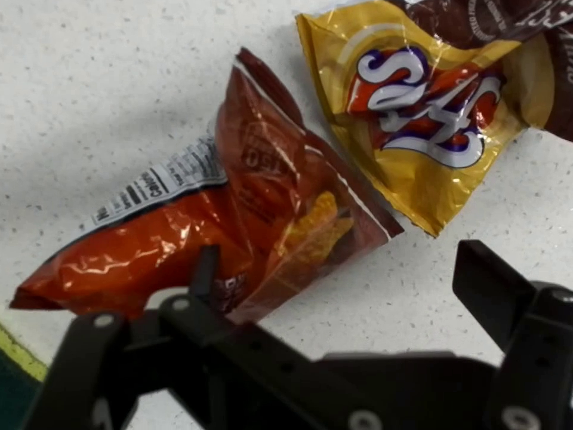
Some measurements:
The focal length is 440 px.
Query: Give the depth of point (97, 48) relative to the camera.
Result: 18.8 centimetres, roughly.
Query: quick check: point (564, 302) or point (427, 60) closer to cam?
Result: Point (564, 302) is in front.
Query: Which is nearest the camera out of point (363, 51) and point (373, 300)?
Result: Point (363, 51).
